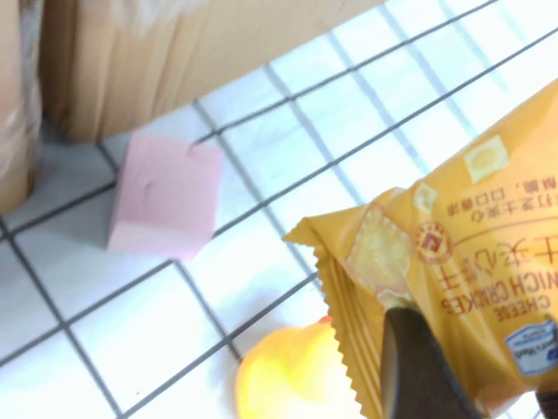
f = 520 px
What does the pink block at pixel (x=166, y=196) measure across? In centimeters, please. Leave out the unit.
4

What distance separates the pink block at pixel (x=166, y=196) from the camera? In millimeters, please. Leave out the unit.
195

